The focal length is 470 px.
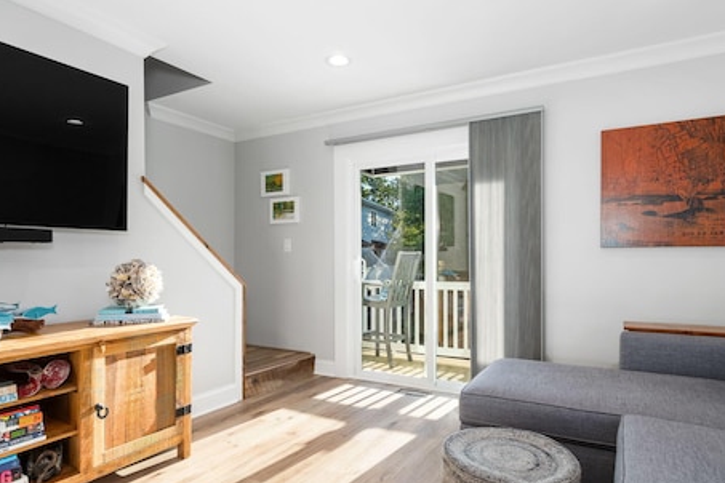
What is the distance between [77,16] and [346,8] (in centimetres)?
138

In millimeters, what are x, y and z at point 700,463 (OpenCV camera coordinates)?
(1001, 659, 1360)

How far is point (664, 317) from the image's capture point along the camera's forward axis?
2.85 metres

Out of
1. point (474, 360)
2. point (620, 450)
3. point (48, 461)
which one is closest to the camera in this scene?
point (620, 450)

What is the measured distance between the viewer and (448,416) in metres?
3.08

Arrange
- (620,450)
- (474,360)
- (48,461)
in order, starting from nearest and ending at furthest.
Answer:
(620,450), (48,461), (474,360)

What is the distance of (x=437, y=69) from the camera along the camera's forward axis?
324 cm

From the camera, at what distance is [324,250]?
4202mm

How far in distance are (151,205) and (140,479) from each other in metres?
1.50

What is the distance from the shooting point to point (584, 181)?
3106 millimetres

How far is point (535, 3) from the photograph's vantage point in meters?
2.41

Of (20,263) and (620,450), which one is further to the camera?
(20,263)

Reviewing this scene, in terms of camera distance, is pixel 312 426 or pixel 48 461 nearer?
pixel 48 461

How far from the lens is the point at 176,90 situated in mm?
3595

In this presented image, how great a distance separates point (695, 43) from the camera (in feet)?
9.20

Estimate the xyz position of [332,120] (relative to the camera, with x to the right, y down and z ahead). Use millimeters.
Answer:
(-272, -1068, 4179)

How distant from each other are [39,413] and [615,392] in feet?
8.04

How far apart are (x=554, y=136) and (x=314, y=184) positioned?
2.05 m

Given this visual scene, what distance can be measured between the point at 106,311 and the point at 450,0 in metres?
2.29

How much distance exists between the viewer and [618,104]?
303cm

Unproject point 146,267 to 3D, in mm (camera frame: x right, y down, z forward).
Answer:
(-1097, 137, 2355)

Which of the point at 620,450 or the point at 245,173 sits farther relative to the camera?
the point at 245,173

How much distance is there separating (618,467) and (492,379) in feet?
2.71
